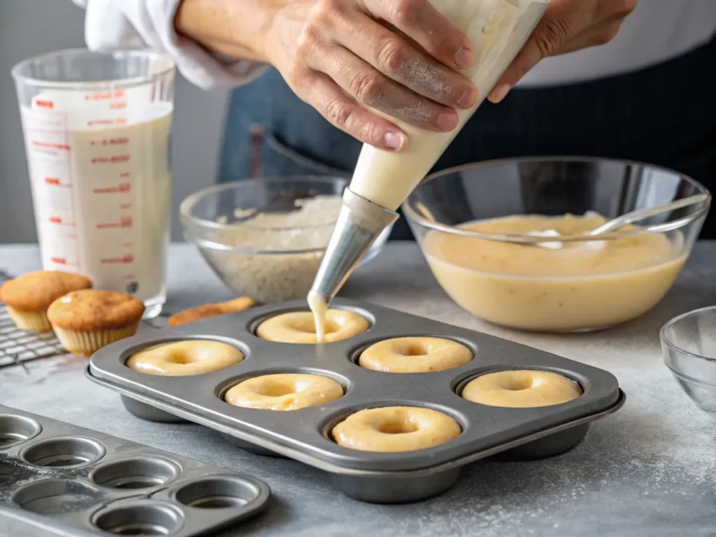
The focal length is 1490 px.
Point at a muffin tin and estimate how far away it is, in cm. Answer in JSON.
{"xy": [362, 394], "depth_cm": 83.0}
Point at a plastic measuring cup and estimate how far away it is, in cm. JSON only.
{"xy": [100, 166], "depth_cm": 100.7}
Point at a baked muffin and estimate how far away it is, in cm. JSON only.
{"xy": [94, 319], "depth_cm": 95.3}
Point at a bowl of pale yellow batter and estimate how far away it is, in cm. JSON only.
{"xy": [549, 243], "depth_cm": 98.2}
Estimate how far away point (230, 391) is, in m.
0.838
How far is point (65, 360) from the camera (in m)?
0.970
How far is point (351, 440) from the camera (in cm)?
77.8
